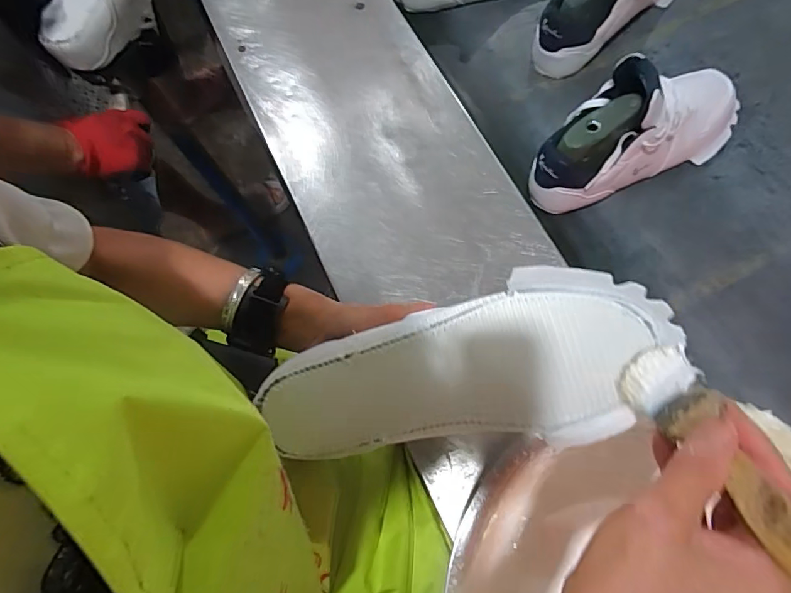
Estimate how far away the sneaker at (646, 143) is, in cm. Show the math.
Edge pixels: (527, 181), (739, 103)
Actual span parallel to the image plane ≈ 25.4 cm
Span in the image = √((739 - 527)² + (181 - 103)²) = 226 px
Focal length ≈ 470 px
Depth = focal length · actual span / span in the image = 470 · 25.4 / 226 = 52.8 cm
